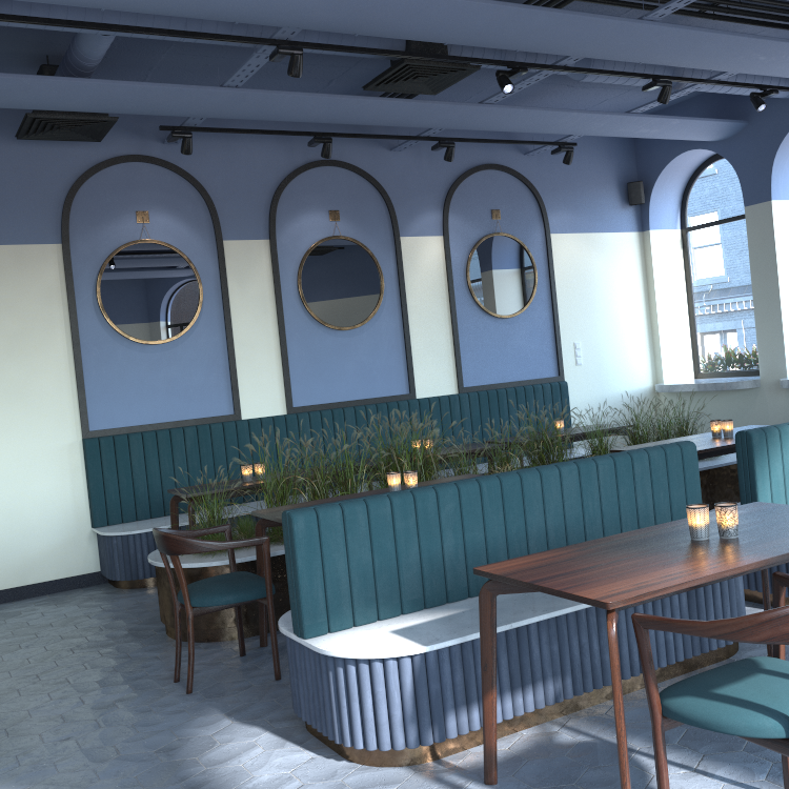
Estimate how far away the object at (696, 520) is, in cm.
332.0
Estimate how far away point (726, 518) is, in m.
3.260
